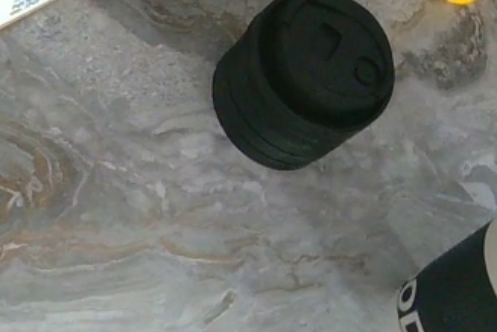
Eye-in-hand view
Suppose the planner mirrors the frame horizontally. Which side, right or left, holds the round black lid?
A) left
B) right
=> A
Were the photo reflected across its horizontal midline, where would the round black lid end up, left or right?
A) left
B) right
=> B
